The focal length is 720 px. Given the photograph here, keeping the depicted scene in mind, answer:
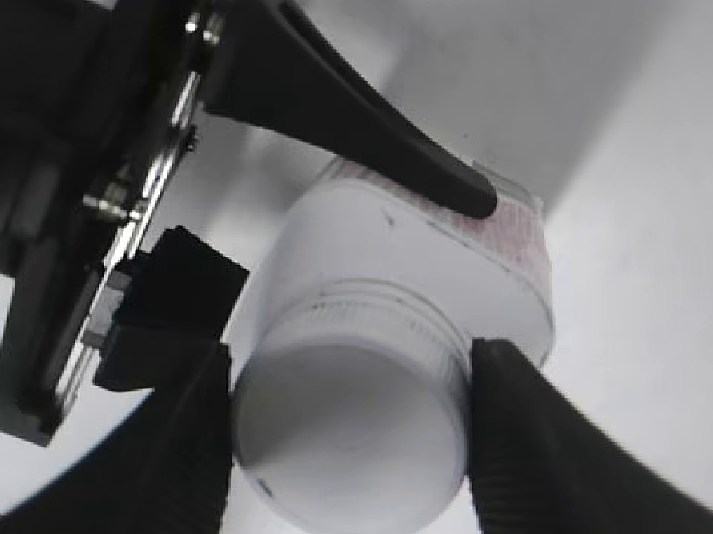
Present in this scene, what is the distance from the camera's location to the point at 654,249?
0.22 metres

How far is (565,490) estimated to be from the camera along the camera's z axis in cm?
7.7

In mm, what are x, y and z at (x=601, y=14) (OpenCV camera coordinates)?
(67, -70, 199)

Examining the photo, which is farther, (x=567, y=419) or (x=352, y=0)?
(x=352, y=0)

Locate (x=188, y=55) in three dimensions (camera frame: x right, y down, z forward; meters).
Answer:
(-0.034, -0.044, 0.149)

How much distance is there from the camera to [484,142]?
219 mm

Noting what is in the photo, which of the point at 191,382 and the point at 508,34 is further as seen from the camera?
the point at 508,34

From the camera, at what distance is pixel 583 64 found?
0.670ft

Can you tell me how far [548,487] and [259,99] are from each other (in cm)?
9.7

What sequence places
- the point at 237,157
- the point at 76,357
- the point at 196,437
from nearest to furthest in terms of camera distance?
the point at 196,437, the point at 76,357, the point at 237,157

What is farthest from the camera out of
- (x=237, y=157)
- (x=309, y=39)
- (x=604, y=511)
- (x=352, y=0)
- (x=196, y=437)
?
(x=237, y=157)

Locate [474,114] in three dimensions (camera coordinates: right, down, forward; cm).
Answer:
(3.5, -4.6, 21.7)

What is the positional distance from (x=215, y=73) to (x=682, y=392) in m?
0.17

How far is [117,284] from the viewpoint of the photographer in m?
0.17

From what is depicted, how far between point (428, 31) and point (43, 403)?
14.7cm

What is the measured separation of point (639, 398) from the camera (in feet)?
0.76

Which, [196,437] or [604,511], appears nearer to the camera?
[604,511]

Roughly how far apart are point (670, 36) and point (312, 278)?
13.2cm

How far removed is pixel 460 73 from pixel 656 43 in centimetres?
5.4

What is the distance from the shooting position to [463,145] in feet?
0.72

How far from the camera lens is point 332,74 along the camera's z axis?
0.484 feet

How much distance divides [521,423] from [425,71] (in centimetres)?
14.7

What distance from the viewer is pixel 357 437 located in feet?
0.37
